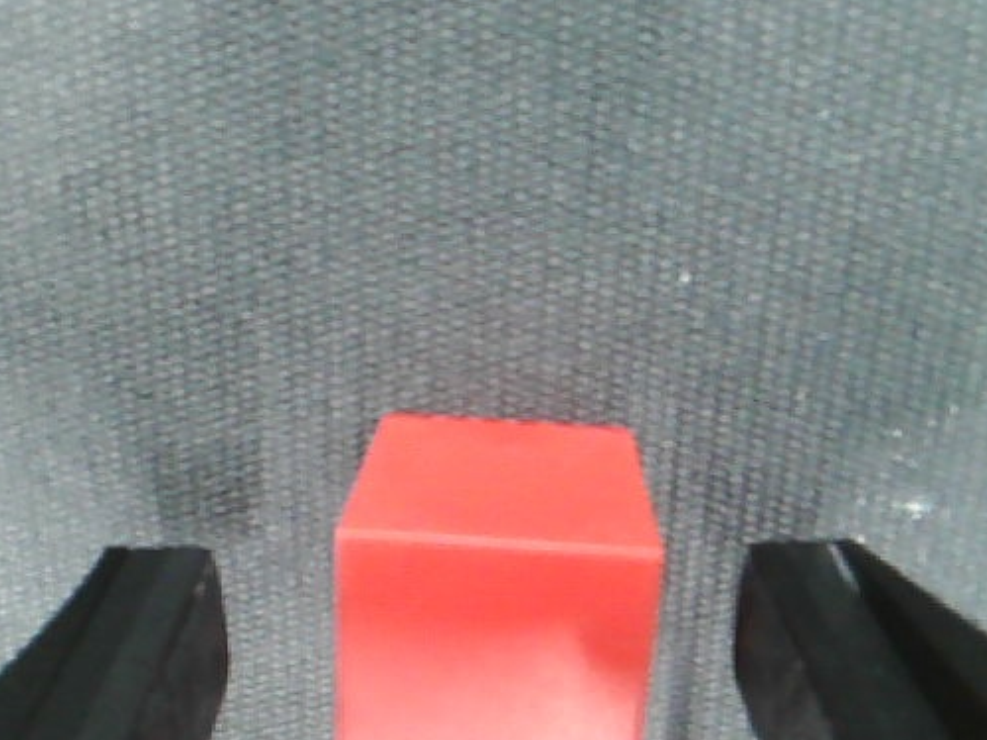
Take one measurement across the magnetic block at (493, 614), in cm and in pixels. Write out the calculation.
Actual span ≈ 3.3 cm
Edge pixels: (338, 603), (655, 626)
Apparent span = √((655 − 338)² + (626 − 603)²) = 318 px
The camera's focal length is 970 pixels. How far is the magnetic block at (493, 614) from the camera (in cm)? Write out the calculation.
Distance = focal length × actual span ÷ apparent span = 970 × 3.3 ÷ 318 = 10.1 cm
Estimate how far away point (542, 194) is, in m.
0.12
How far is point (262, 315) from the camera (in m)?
0.13
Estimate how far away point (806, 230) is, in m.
0.12
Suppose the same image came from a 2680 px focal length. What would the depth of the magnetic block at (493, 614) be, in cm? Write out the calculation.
Distance = focal length × actual span ÷ apparent span = 2680 × 3.3 ÷ 318 = 27.8 cm
